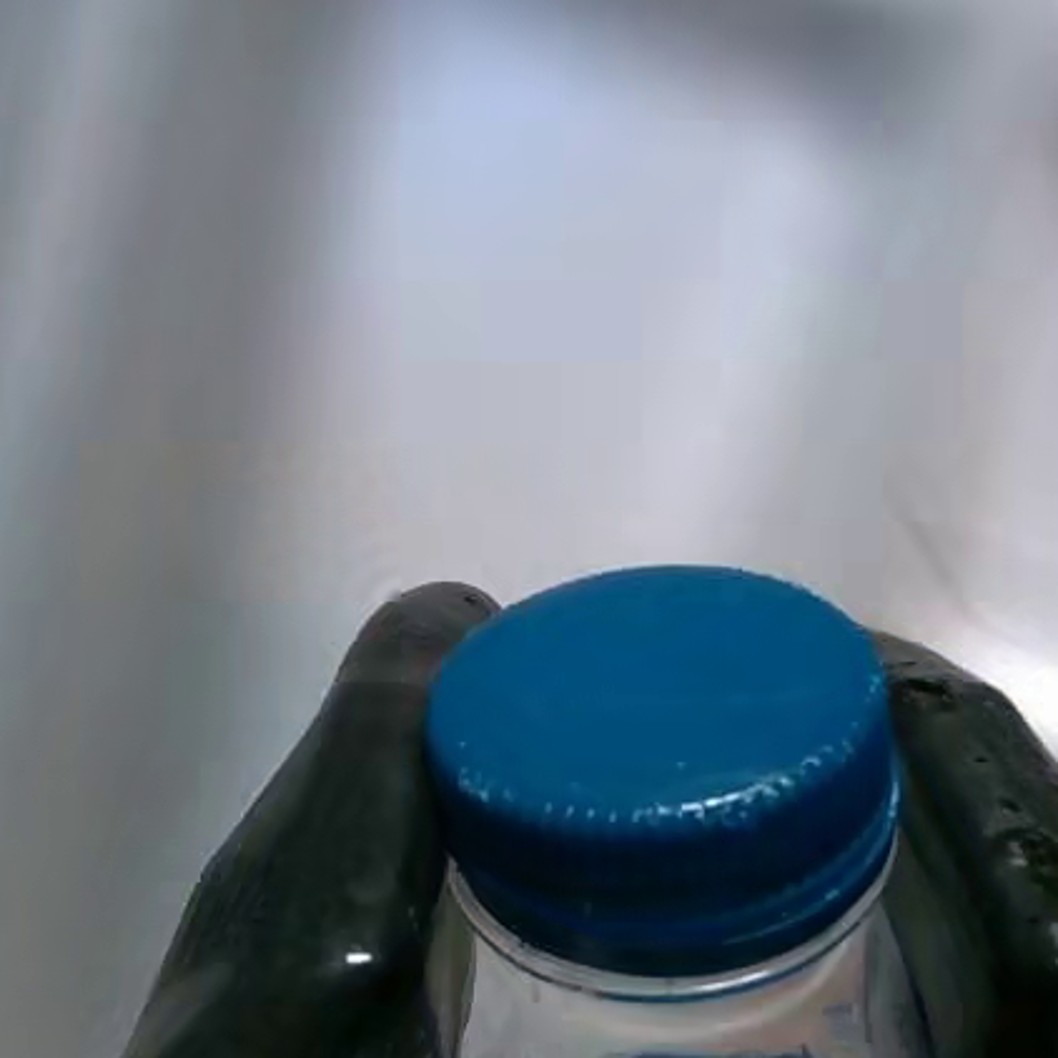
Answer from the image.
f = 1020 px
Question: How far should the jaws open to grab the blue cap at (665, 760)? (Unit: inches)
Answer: 1.2 in

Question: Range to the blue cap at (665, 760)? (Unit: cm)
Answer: 6.2 cm

